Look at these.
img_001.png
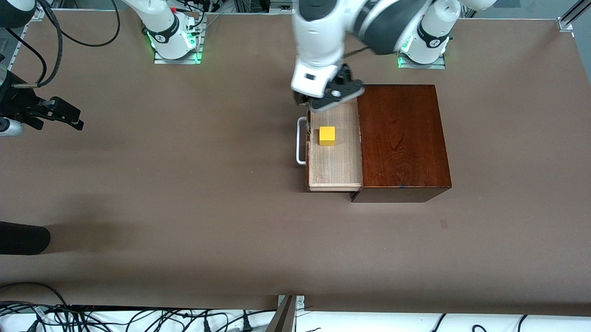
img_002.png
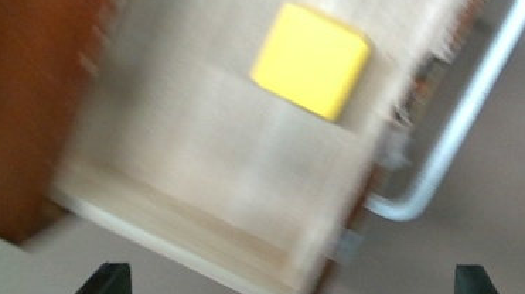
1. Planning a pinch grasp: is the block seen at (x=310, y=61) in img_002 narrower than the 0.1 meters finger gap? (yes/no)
Yes.
